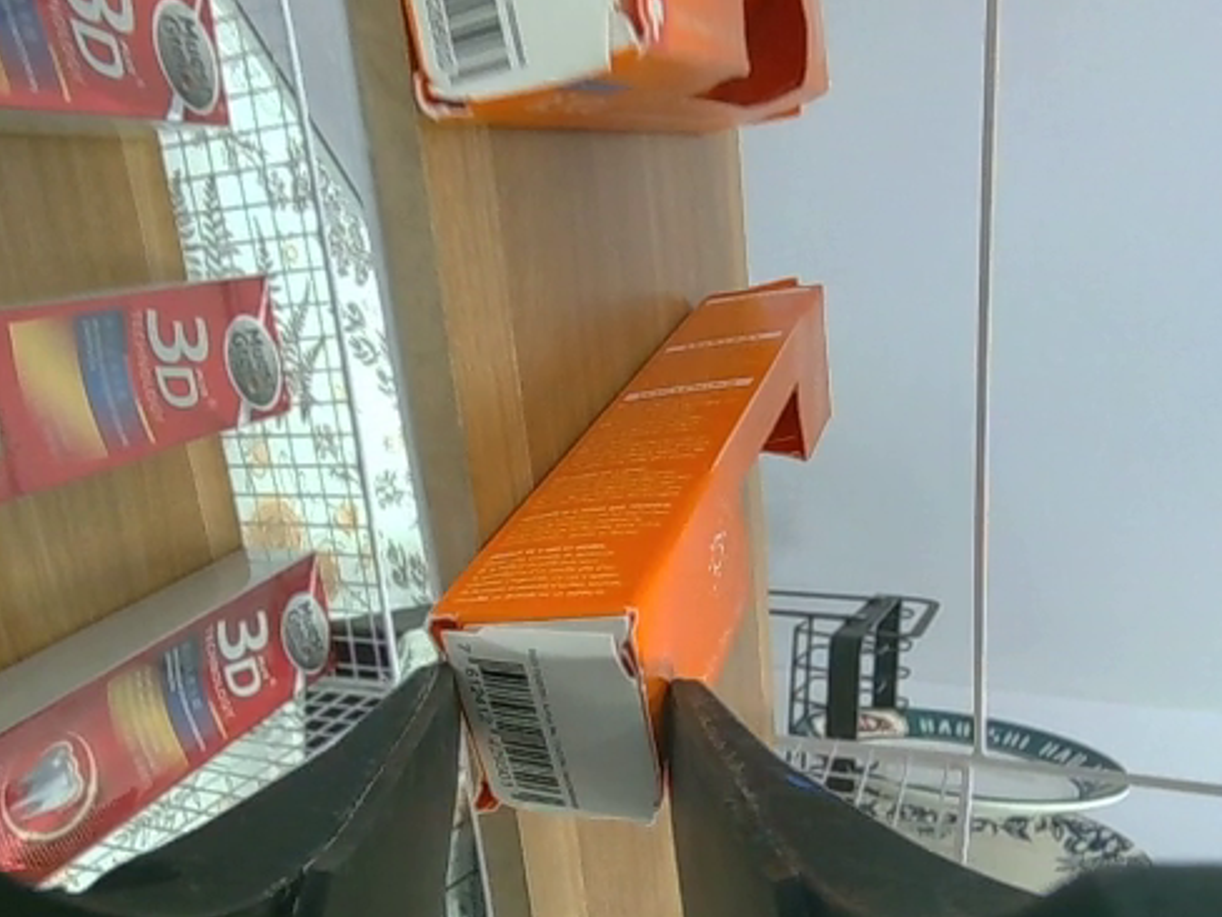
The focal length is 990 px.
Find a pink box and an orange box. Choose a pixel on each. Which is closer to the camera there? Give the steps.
Pink box: pixel (23, 770), depth ≈ 30.0 cm
Orange box: pixel (674, 51), depth ≈ 13.5 cm
Comparison: 13.5 < 30.0
Answer: orange box
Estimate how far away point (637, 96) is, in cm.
16.0
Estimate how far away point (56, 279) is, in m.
0.347
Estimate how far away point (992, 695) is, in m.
0.829
